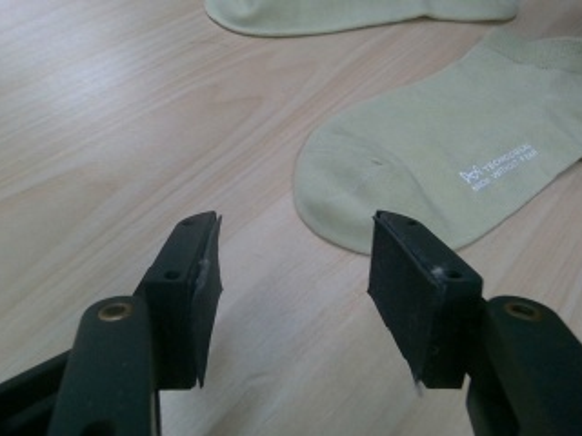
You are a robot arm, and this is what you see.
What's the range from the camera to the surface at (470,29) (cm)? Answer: 24.2 cm or so.
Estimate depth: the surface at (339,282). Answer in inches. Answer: 5.7 in or so.
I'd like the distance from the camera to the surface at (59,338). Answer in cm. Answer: That's 12.2 cm.
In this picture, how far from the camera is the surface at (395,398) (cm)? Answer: I'd estimate 12.5 cm.
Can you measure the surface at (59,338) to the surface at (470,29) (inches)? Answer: About 10.4 in apart.
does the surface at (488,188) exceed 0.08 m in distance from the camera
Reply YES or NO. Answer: YES
